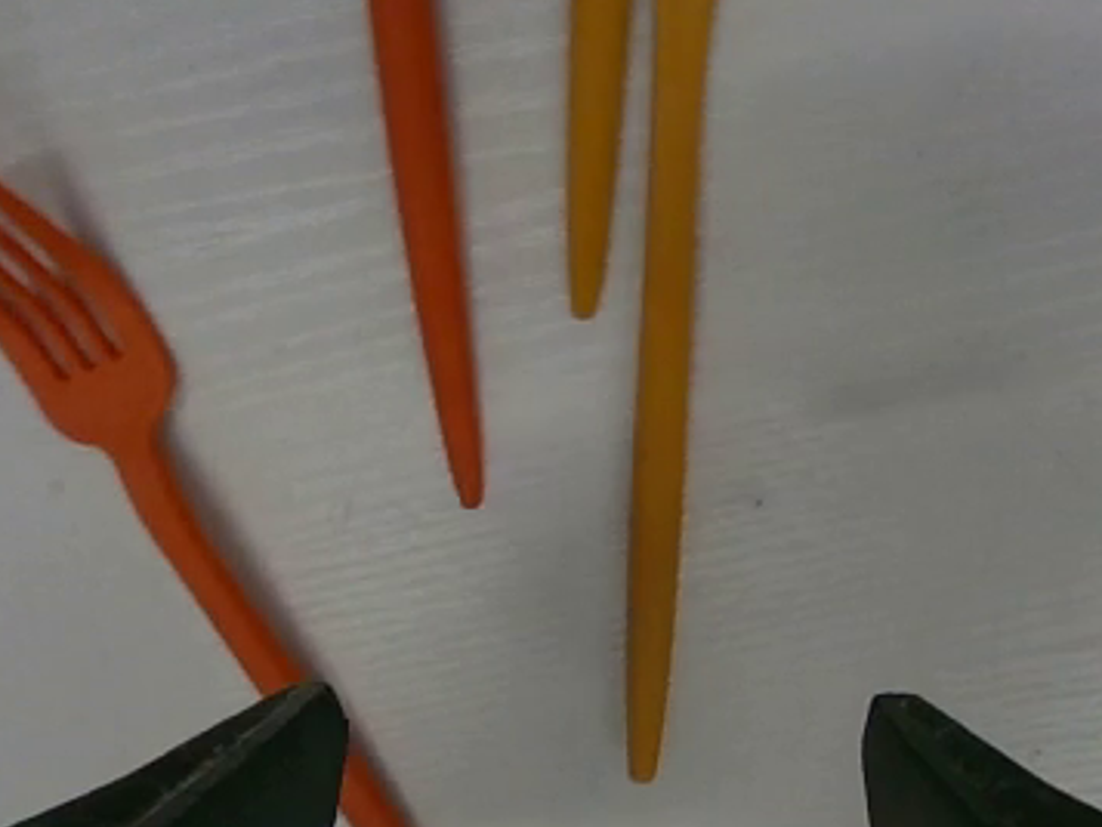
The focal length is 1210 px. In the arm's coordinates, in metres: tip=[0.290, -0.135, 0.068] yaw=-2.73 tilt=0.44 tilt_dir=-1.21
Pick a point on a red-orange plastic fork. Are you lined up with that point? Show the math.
Red-orange plastic fork: at (78, 334)
Going straight down, the gripper lands at: (602, 550)
Error right in the picture ≈ -0.077 m
Error up in the picture ≈ 0.036 m
Picture right, in the arm's axes = (cos(yaw), sin(yaw)) = (cos(-2.73), sin(-2.73)) = (-0.916, -0.400)
Picture up, in the arm's axes = (-sin(yaw), cos(yaw)) = (0.400, -0.916)
Move = error right · picture right + error up · picture up = -0.077 · (-0.916, -0.400) + 0.036 · (0.400, -0.916) = (0.085, -0.002) m
Target = tip + move = (0.290, -0.135) + (0.085, -0.002) = (0.375, -0.137) m
Length of the move = √(0.085² + (-0.002)²) = 0.085 m
Lined up (within 0.02 m)? 0.085 ≥ 0.02, so no
